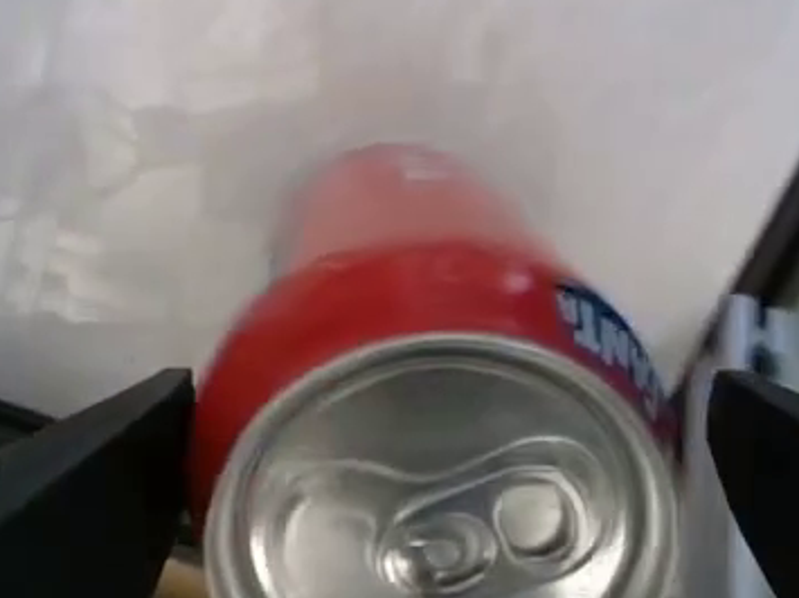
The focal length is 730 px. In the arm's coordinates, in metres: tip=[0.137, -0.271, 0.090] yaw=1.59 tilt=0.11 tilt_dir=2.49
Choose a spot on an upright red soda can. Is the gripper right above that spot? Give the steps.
Upright red soda can: pixel (440, 423)
Spot straight below the gripper: (431, 401)
Error right in the picture ≈ -0.002 m
Error up in the picture ≈ 0.007 m (measured in the arm's xy plane; from this camera angle, the point appears below the landing spot)
Picture right, in the arm's axes = (cos(yaw), sin(yaw)) = (cos(1.59), sin(1.59)) = (-0.019, 1.000)
Picture up, in the arm's axes = (-sin(yaw), cos(yaw)) = (-1.000, -0.019)
Move = error right × picture right + error up × picture up = -0.002 × (-0.019, 1.000) + 0.007 × (-1.000, -0.019) = (-0.007, -0.002) m
New position = tip + move = (0.137, -0.271) + (-0.007, -0.002) = (0.130, -0.273) m
Distance to move = √((-0.007)² + (-0.002)²) = 0.007 m
Lined up (within 0.02 m)? 0.007 < 0.02, so yes
